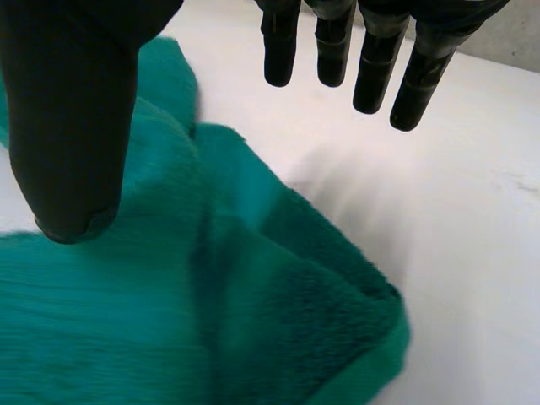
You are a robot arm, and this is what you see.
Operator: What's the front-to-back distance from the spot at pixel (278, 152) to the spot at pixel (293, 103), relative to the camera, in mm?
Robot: 68 millimeters
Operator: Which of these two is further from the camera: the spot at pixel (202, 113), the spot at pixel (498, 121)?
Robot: the spot at pixel (498, 121)
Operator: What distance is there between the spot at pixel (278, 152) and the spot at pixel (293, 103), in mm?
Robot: 94 millimeters
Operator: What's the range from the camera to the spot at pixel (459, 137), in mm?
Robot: 343 millimeters
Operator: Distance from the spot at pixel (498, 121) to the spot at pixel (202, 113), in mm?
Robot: 336 millimeters
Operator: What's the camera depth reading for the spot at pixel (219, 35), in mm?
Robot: 494 millimeters
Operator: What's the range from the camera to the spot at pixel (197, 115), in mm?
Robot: 323 millimeters
